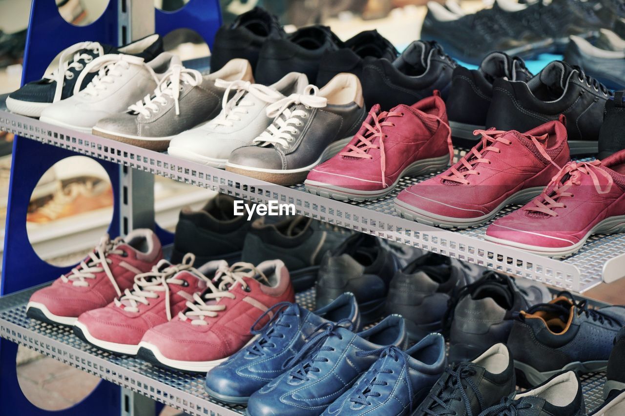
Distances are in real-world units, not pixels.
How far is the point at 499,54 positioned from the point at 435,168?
321 millimetres

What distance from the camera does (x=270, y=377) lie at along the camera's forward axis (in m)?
1.55

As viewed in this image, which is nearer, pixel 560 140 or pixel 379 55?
pixel 560 140

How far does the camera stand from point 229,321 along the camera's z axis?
1696mm

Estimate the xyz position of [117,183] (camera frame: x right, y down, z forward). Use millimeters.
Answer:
(-577, -72, 2260)

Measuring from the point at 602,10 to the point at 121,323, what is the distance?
64.6 inches

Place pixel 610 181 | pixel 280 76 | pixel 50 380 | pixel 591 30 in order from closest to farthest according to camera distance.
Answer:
pixel 610 181, pixel 280 76, pixel 591 30, pixel 50 380

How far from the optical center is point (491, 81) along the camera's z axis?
5.55 ft

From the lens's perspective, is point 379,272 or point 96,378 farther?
point 96,378

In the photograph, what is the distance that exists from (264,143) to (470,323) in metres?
0.61

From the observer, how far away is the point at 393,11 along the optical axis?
3.11m

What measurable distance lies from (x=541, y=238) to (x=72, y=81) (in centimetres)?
119

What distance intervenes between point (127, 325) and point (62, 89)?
0.58 metres

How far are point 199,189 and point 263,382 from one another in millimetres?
2197

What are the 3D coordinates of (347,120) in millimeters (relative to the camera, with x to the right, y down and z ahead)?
(73, -183, 1588)

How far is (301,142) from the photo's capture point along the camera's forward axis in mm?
1505

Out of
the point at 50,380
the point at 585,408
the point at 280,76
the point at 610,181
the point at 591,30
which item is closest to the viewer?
the point at 610,181

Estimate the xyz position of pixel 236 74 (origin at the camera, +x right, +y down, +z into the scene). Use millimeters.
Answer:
(-180, -316, 1812)

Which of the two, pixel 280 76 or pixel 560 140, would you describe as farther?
pixel 280 76

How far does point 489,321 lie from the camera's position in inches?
65.9

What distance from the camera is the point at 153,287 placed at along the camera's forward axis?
5.95 ft

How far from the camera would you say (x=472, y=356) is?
1688 millimetres

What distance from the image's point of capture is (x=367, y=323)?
74.6 inches
